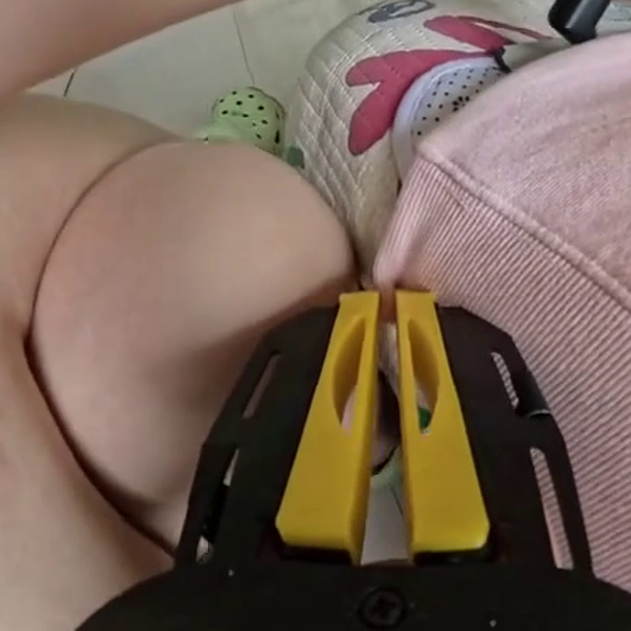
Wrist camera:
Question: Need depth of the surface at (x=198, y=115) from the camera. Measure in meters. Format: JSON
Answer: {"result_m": 1.002}

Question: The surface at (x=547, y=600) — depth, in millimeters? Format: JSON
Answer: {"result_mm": 39}

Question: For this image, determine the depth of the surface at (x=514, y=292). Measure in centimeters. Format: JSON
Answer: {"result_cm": 9.7}

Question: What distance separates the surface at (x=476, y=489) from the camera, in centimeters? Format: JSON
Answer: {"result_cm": 6.2}

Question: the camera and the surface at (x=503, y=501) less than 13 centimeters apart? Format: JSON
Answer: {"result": true}

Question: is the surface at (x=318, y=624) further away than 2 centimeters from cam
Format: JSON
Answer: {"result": true}

